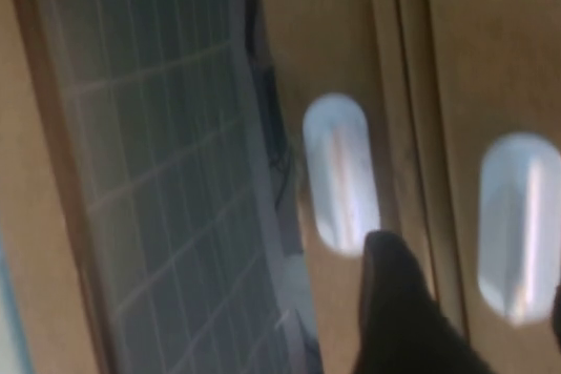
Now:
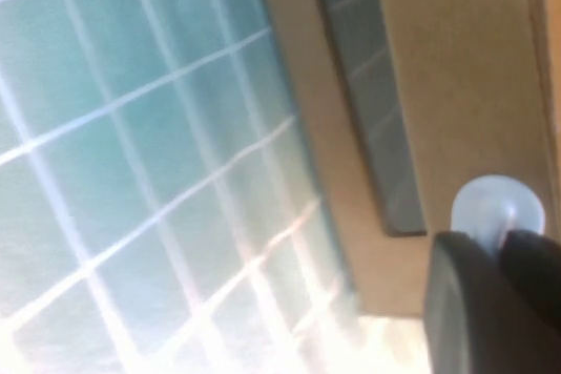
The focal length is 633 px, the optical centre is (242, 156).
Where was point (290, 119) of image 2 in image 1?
out of view
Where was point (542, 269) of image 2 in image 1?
on the gripper
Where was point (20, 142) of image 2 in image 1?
out of view
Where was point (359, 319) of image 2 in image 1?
out of view
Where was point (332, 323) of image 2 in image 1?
out of view
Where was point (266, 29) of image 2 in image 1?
out of view
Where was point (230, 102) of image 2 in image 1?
out of view
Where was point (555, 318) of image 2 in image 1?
on the gripper
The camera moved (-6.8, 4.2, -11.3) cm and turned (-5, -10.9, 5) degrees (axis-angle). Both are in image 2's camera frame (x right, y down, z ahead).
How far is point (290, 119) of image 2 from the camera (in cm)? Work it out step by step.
Match in image 1: out of view, so can't triangulate
Depth ≈ 34.0 cm
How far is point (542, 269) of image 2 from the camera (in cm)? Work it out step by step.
Match in image 1: it moves with the camera, so can't triangulate
Depth ≈ 9.6 cm
